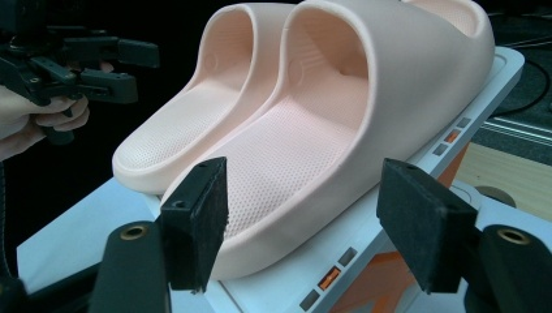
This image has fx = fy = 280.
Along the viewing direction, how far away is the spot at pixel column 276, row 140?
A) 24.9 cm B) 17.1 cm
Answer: B
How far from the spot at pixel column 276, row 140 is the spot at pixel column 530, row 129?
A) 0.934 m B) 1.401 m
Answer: B
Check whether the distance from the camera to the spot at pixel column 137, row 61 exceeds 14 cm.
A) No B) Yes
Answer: B
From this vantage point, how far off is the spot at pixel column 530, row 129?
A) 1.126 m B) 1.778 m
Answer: A
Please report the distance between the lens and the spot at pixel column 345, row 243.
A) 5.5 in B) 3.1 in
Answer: A
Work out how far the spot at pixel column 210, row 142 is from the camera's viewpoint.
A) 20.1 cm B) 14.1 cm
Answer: A
